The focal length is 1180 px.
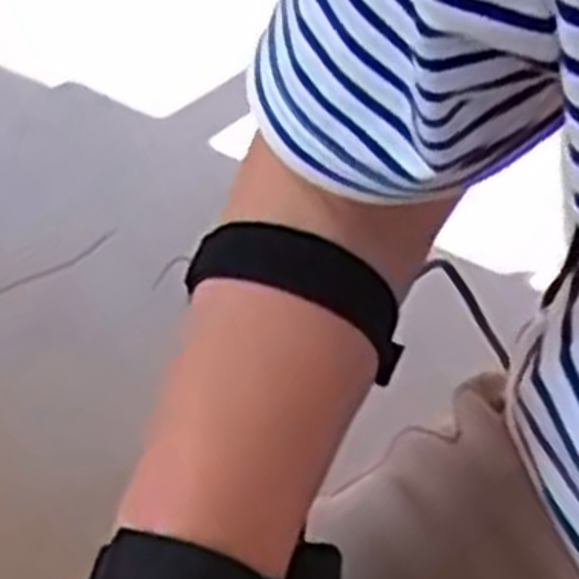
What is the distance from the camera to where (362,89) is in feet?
1.088

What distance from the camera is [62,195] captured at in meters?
1.260

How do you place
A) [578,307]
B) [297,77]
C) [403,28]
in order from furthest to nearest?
[578,307], [297,77], [403,28]

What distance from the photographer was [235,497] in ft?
1.215

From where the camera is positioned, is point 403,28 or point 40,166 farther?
point 40,166

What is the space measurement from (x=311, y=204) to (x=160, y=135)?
972mm

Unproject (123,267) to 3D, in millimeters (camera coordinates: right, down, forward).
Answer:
(-186, -25, 1313)

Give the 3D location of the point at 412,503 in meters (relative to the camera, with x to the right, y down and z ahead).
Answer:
(0.050, 0.087, 0.495)

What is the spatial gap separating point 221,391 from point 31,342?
92.8 centimetres

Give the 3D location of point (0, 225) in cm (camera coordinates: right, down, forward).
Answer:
(-30.0, -6.6, 120.8)

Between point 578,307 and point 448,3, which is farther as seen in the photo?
point 578,307

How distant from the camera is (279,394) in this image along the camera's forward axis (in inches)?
14.79

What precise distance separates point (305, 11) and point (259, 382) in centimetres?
11.5

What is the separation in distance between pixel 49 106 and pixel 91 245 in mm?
160

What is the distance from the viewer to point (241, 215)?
15.34 inches

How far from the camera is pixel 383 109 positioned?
33.1 centimetres

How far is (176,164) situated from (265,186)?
97.3 cm

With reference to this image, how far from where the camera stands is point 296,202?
387 mm

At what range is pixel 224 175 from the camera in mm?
1385

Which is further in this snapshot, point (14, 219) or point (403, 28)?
point (14, 219)

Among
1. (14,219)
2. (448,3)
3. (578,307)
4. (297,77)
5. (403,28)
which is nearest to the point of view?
(448,3)

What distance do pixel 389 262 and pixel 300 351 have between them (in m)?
0.048

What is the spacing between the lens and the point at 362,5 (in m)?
0.318
